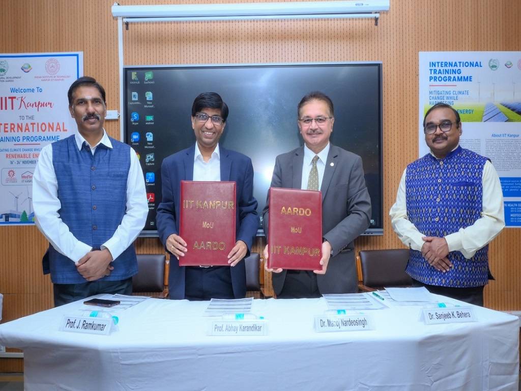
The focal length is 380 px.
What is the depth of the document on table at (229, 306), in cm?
151.6
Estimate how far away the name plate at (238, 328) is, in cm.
123.4
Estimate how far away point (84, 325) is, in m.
1.25
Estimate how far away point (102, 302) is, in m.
1.56
